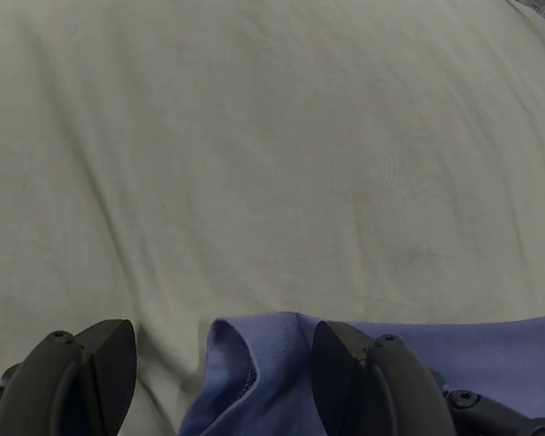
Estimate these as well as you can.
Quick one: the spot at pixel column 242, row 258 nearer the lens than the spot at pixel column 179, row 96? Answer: yes
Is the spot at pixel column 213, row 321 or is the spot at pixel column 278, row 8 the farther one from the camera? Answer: the spot at pixel column 278, row 8
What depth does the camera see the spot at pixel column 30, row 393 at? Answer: ~1.9 inches
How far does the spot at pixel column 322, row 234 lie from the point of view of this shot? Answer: ~4.9 inches
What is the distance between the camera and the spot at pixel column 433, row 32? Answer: ~8.9 inches
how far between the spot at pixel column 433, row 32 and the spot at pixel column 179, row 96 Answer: ~9.5 inches
